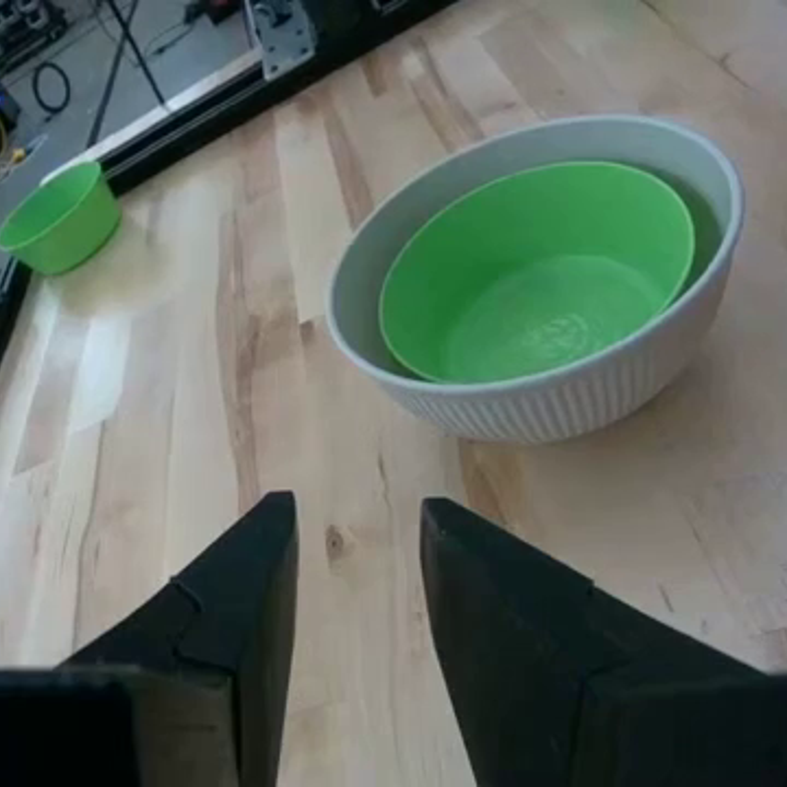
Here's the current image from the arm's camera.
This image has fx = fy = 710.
Operator: If the green bowl at [543, 274] slid sideways at a constant speed, which way, right or left, would get it out of the photo sooner?
a. right
b. left
Robot: a.
Operator: If we cropped this photo down to only its left half, would the part of the off-white bowl at [551, 394] still be in it?
a. no
b. yes
Robot: a.
